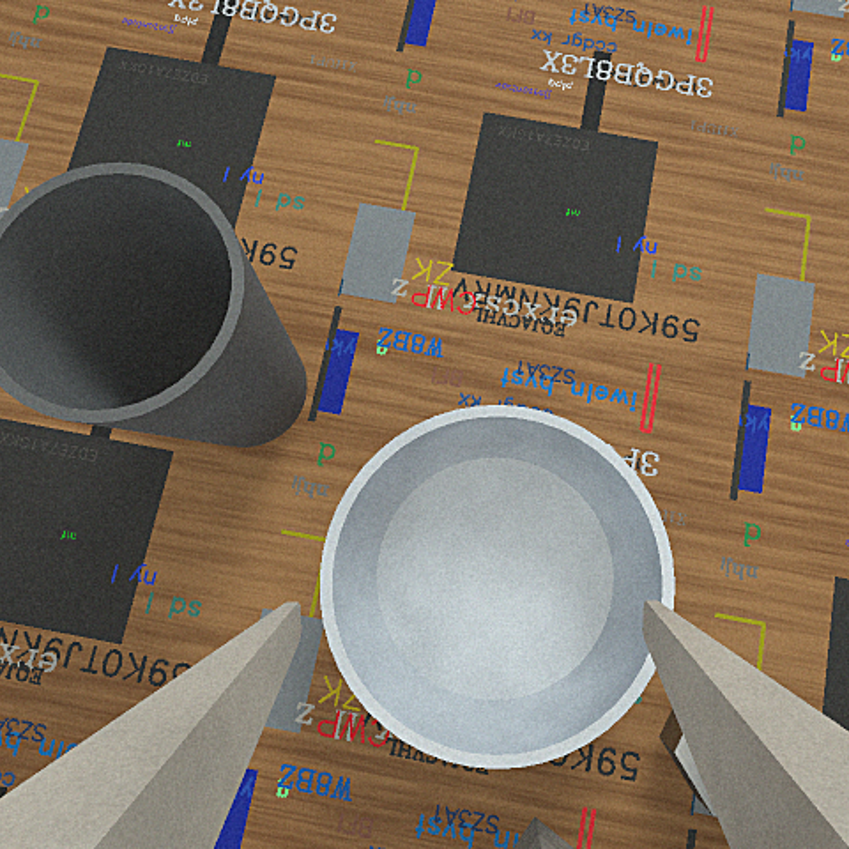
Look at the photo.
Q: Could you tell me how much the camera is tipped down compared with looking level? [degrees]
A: 78
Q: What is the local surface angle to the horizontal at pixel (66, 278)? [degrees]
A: 84
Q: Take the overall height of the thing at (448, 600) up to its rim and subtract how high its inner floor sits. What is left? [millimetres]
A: 38
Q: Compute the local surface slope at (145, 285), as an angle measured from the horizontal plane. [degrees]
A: 84
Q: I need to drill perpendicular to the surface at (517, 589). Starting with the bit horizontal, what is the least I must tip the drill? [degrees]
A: 90
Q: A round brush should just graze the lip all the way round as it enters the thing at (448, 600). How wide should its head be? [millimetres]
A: 102
